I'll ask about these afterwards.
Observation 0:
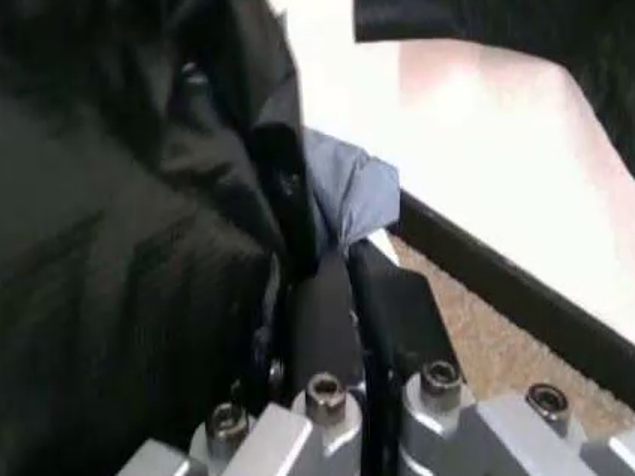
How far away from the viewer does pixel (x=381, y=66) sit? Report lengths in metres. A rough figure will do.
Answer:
0.53
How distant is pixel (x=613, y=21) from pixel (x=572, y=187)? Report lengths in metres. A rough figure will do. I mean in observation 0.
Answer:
0.12
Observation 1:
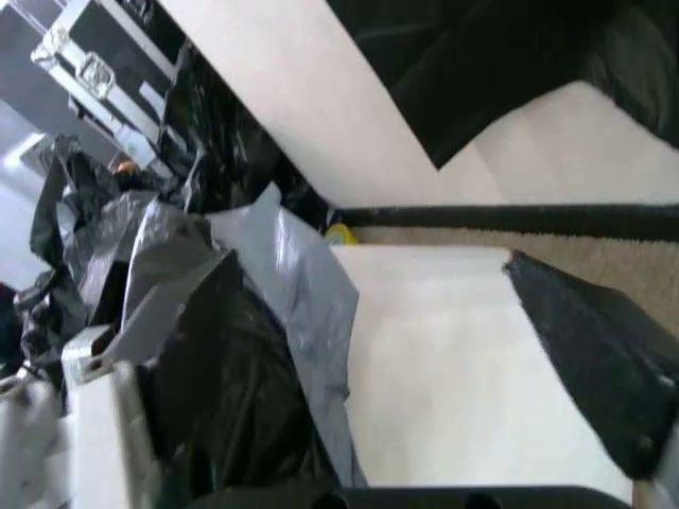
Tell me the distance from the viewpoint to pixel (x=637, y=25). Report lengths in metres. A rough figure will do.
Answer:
0.25
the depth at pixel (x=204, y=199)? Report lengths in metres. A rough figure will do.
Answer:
0.79
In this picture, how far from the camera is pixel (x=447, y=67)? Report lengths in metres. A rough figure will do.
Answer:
0.38
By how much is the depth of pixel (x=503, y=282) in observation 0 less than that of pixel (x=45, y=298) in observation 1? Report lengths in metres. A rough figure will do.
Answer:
0.33
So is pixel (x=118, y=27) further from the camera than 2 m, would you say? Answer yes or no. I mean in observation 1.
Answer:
No
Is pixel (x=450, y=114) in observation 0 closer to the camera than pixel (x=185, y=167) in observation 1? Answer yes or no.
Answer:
Yes
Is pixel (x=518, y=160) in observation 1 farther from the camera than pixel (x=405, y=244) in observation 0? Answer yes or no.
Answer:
No
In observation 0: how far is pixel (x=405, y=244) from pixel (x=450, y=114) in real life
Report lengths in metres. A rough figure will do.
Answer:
0.14
